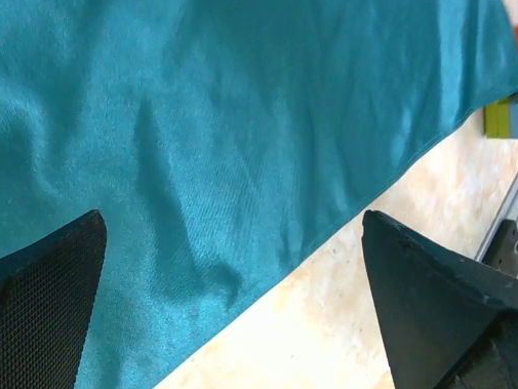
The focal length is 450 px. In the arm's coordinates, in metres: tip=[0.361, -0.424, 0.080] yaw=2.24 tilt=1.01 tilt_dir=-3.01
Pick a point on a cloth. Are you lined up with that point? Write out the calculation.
Cloth: at (192, 75)
Spot straight below the gripper: (152, 204)
Error right in the image: about 0.018 m
Error up in the image: about 0.057 m
Image right, in the arm's axes = (cos(yaw), sin(yaw)) = (cos(2.24), sin(2.24)) = (-0.620, 0.784)
Image up, in the arm's axes = (-sin(yaw), cos(yaw)) = (-0.784, -0.620)
Move = error right * image right + error up * image up = 0.018 * (-0.620, 0.784) + 0.057 * (-0.784, -0.620) = (-0.056, -0.021) m
Goal = tip + move = (0.361, -0.424) + (-0.056, -0.021) = (0.305, -0.445) m
Length of the move = sqrt((-0.056)^2 + (-0.021)^2) = 0.060 m
Lined up (within 0.02 m)? 0.060 >= 0.02, so no
